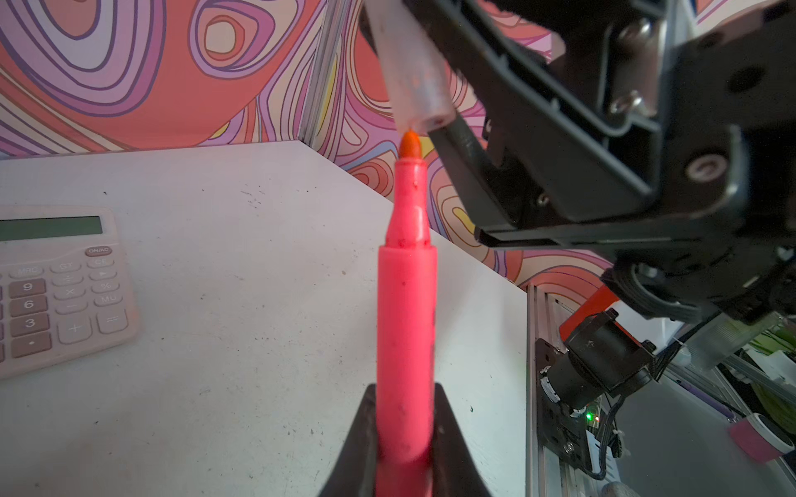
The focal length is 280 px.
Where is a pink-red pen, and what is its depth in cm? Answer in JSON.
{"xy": [406, 310], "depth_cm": 6.6}
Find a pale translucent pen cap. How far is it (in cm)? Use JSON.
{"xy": [413, 82], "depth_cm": 6.8}
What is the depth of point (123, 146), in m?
0.463
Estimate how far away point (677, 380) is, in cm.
62.6
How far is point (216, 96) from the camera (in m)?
0.553
